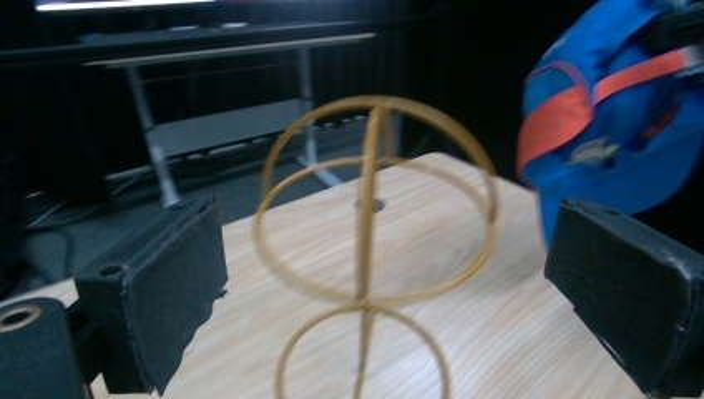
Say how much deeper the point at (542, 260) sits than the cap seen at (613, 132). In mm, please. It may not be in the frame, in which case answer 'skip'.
roughly 187mm
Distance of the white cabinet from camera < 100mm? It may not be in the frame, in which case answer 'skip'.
skip
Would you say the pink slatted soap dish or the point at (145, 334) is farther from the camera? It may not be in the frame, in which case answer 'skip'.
skip
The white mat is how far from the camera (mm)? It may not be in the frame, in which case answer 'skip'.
skip
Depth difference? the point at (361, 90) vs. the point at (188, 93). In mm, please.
roughly 806mm
